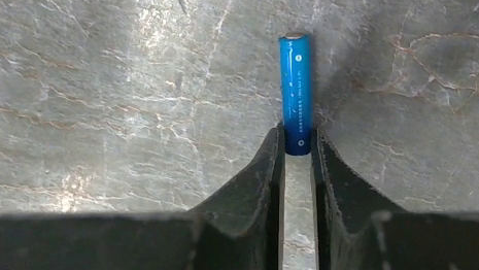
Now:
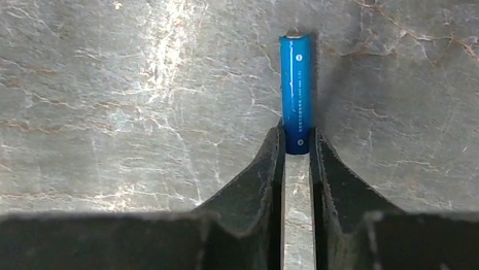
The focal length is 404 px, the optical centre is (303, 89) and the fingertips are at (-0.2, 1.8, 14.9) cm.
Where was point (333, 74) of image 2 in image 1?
[357, 108]
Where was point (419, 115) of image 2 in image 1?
[433, 157]
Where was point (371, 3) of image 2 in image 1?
[406, 47]
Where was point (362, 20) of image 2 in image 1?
[394, 61]
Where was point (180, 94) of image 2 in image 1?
[204, 107]
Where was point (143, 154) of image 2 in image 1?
[155, 161]
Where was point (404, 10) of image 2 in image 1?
[435, 58]
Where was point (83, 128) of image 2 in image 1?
[97, 128]
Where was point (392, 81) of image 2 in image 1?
[413, 122]
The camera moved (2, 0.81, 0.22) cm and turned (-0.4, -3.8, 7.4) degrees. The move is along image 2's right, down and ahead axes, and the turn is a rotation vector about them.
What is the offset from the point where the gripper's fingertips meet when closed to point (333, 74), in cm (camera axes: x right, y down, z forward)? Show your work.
In image 1: (357, 108)
Lens distortion: small
With the camera's turn undone = (357, 108) rotated by (0.4, 3.8, -7.4) degrees = (386, 96)
Parallax in x = 386 - 333 = 53 px
Pixels from centre = 386 - 303 = 83 px
Depth = (focal length * move right - pixels from centre * move ahead) / parallax = (404 * 2 - 83 * 0.22) / 53 = (808 - 18.26) / 53 = 789.74 / 53 = 14.9 cm
Right of the camera = (x - centre x) * depth / focal length = (333 - 303) * 14.9 / 404 = 1.1 cm
Down from the camera = (y - centre y) * depth / focal length = (74 - 89) * 14.9 / 404 = -0.6 cm
Offset = (right, down, depth) - fingertips = (1.1, -0.6, 14.9) - (-0.2, 1.8, 14.9) = (1.3, -2.4, 0.0) cm
Is that point where the fingertips would close? no
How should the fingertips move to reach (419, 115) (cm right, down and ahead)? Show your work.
In image 1: (433, 157)
Lens distortion: small
With the camera's turn undone = (433, 157) rotated by (0.4, 3.8, -7.4) degrees = (471, 136)
Parallax in x = 471 - 419 = 52 px
Pixels from centre = 471 - 303 = 168 px
Depth = (focal length * move right - pixels from centre * move ahead) / parallax = (404 * 2 - 168 * 0.22) / 52 = (808 - 36.96) / 52 = 771.04 / 52 = 14.8 cm
Right of the camera = (x - centre x) * depth / focal length = (419 - 303) * 14.8 / 404 = 4.2 cm
Down from the camera = (y - centre y) * depth / focal length = (115 - 89) * 14.8 / 404 = 1.0 cm
Offset = (right, down, depth) - fingertips = (4.2, 1.0, 14.8) - (-0.2, 1.8, 14.9) = (4.4, -0.8, -0.1) cm
Is that point where the fingertips would close? maybe
